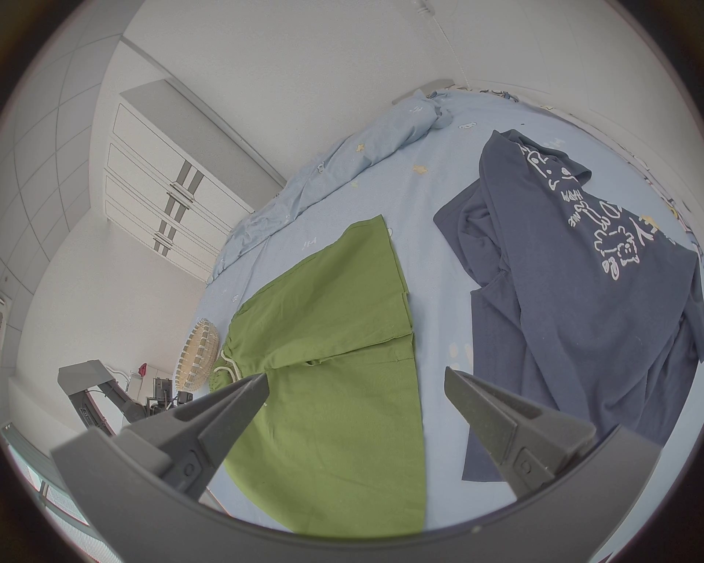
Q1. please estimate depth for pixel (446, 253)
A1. Around 24.6 centimetres.

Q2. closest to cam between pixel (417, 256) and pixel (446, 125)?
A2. Pixel (417, 256).

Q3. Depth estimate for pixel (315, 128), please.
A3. Around 123.1 centimetres.

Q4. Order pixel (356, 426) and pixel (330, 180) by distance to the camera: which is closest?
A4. Pixel (356, 426).

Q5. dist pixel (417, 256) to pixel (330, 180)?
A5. Around 47.3 centimetres.

